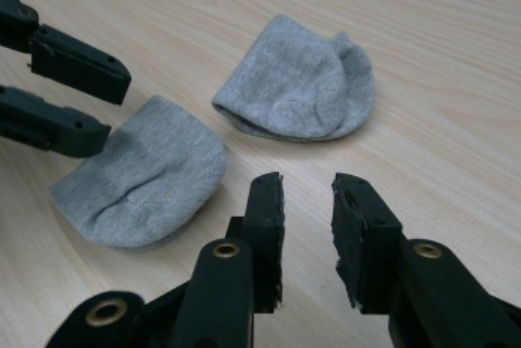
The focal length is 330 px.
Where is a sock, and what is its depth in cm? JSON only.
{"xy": [135, 190], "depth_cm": 15.7}
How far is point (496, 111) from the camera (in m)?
0.190
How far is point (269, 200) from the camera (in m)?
0.082
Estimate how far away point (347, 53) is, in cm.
19.2
